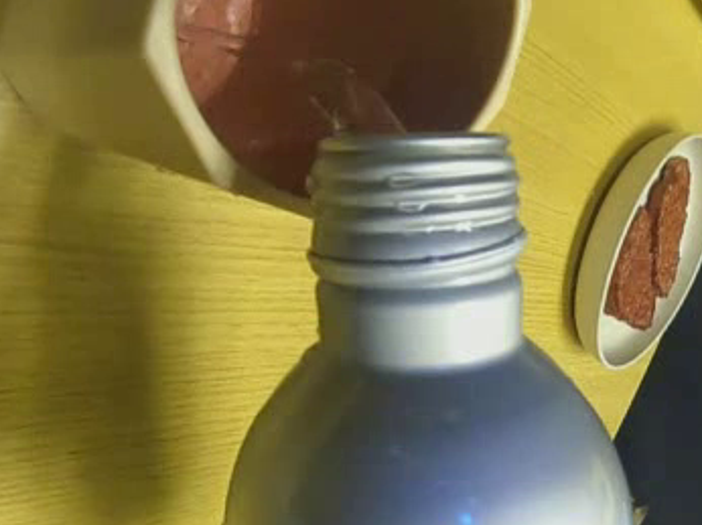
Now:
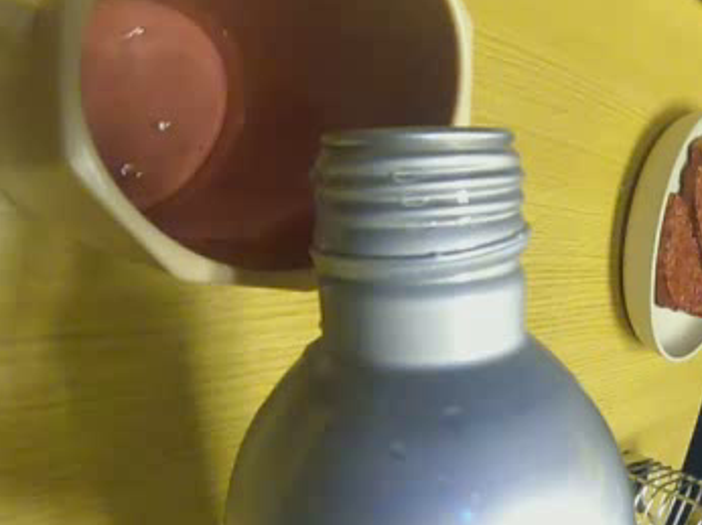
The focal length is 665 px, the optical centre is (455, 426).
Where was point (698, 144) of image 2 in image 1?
[673, 164]
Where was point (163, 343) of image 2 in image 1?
[130, 267]
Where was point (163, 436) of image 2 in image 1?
[111, 363]
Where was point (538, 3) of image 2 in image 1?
[560, 3]
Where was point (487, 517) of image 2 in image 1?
moved
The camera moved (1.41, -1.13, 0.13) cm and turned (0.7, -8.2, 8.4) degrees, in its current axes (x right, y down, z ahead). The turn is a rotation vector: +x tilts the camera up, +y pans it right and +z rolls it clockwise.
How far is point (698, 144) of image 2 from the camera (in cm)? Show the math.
Same point in image 1: (673, 164)
Lens distortion: too large to triangulate
Depth ≈ 39.9 cm
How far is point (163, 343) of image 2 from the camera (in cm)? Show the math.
Same point in image 1: (130, 267)
Lens distortion: too large to triangulate
Depth ≈ 21.1 cm
